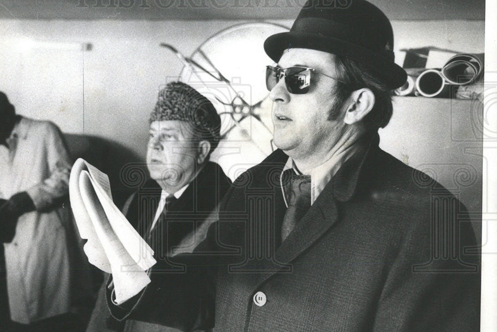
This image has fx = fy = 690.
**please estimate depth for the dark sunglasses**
4.2 ft

